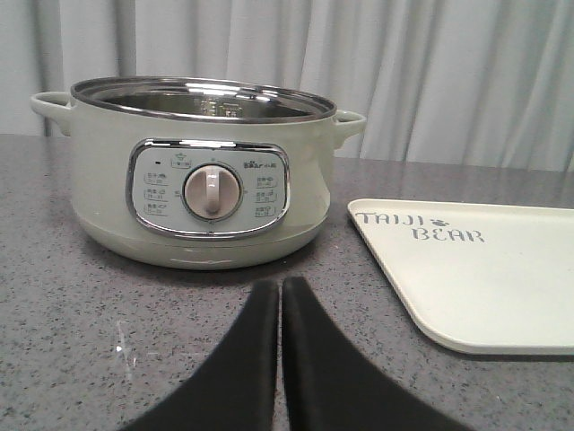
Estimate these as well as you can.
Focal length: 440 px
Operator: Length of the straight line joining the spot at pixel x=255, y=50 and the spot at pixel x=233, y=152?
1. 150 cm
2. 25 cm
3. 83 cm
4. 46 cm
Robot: 4. 46 cm
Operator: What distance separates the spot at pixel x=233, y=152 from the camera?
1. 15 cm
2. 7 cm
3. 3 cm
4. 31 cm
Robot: 4. 31 cm
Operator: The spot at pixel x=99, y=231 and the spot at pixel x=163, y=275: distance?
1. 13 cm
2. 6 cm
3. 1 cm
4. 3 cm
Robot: 2. 6 cm
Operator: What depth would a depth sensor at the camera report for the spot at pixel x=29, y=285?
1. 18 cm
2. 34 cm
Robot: 2. 34 cm
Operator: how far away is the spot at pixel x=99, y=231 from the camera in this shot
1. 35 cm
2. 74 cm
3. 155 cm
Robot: 1. 35 cm
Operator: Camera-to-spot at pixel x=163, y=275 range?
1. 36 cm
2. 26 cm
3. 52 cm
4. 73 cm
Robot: 1. 36 cm
